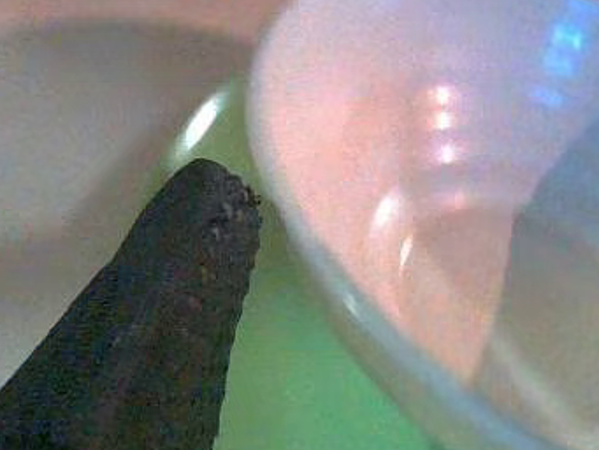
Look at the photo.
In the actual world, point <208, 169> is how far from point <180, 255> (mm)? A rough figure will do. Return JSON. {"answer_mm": 23}
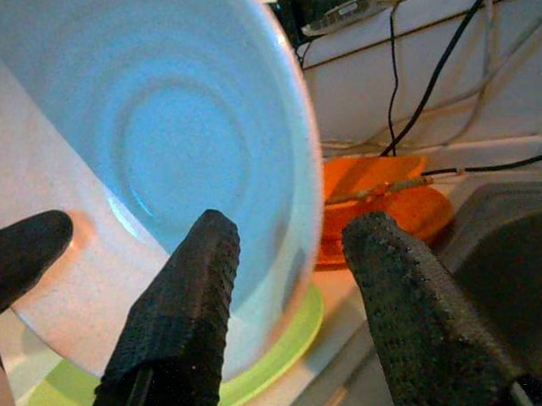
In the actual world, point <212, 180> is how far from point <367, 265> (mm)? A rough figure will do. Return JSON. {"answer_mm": 86}
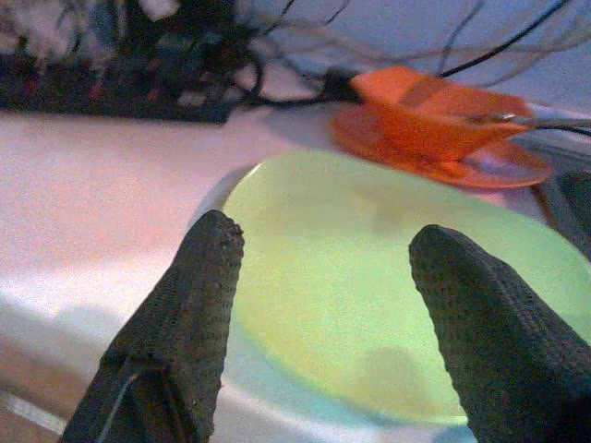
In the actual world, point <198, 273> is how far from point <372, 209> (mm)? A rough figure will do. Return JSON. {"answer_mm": 236}
